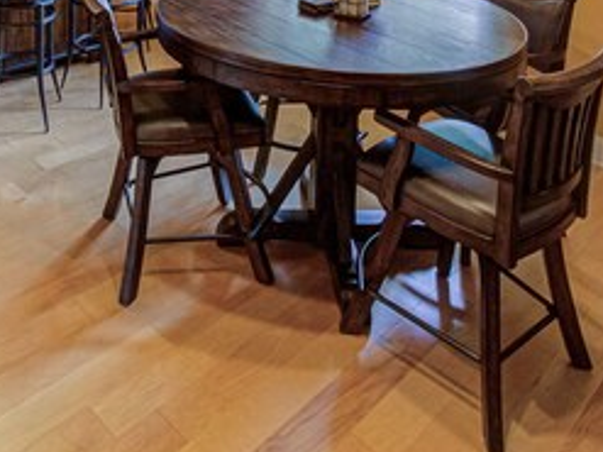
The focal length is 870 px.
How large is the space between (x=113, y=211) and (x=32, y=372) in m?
1.01

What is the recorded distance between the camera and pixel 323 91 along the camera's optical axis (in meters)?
2.42

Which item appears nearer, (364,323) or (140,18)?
(364,323)

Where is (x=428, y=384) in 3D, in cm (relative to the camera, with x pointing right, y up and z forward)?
(34, -44, 259)

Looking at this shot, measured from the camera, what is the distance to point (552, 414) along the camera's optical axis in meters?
2.52

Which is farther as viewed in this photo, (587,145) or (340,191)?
(340,191)

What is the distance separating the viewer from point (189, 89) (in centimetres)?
284

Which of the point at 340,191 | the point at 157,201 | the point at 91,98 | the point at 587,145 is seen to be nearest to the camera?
the point at 587,145

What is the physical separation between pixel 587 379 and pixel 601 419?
6.7 inches

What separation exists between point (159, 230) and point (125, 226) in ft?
0.47

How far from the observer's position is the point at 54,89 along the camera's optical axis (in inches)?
188

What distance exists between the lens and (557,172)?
2346mm

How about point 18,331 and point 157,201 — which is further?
point 157,201

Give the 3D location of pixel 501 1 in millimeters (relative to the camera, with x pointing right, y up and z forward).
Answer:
(785, 897, 3521)

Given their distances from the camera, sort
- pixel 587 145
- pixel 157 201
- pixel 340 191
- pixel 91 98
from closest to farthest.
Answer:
1. pixel 587 145
2. pixel 340 191
3. pixel 157 201
4. pixel 91 98

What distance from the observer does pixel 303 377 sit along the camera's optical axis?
2555mm

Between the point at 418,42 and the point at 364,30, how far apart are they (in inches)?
8.1

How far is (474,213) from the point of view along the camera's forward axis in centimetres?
233

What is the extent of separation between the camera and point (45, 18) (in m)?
4.31

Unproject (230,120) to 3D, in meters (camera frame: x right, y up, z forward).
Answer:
(-0.24, 0.35, 2.86)

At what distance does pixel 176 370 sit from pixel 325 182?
87 centimetres

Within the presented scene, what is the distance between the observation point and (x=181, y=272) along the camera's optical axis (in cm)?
304

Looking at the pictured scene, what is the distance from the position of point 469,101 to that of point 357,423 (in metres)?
0.94
